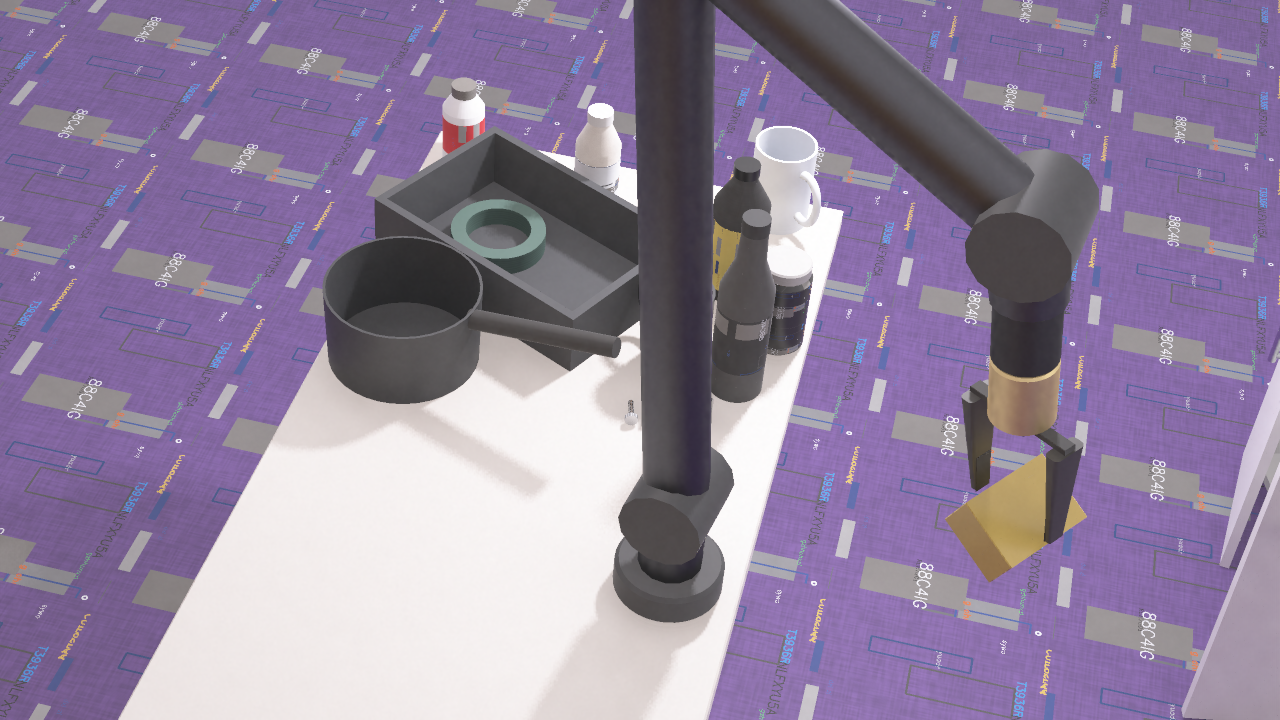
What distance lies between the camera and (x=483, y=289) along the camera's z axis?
2225 millimetres

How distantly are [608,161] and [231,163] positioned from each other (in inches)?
52.51

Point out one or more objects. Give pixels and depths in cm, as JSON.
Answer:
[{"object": "box", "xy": [1008, 520], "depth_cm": 171.2}, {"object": "bottle", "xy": [462, 115], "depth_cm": 240.6}]

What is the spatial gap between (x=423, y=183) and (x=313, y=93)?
54.83 inches

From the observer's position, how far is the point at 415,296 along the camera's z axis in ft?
7.383

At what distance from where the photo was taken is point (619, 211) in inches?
90.86

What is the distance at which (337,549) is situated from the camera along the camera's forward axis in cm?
198.0

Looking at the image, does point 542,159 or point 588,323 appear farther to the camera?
point 542,159

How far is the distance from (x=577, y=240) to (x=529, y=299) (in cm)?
20.3

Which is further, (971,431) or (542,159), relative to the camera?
(542,159)

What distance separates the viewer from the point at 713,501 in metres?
1.874

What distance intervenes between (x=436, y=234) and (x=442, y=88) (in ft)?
4.902

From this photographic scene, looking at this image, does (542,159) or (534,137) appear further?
(534,137)

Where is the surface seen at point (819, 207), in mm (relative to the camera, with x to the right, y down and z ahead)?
(209, -178, 2341)

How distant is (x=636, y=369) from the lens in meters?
2.205

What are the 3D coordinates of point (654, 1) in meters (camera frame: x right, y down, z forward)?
(0.011, -0.272, 1.523)

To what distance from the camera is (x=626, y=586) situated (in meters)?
1.929

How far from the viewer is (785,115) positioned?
3692 millimetres
